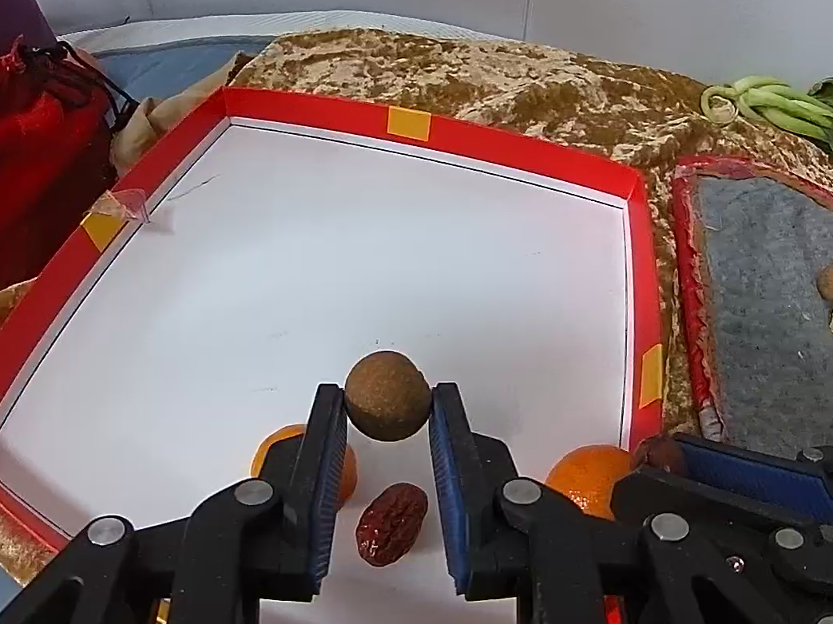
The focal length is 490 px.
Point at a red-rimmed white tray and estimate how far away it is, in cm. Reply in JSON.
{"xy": [310, 234], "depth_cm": 24.2}
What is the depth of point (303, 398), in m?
0.18
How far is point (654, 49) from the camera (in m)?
0.35
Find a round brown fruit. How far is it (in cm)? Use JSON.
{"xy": [385, 389], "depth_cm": 11.1}
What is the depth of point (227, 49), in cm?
37.0
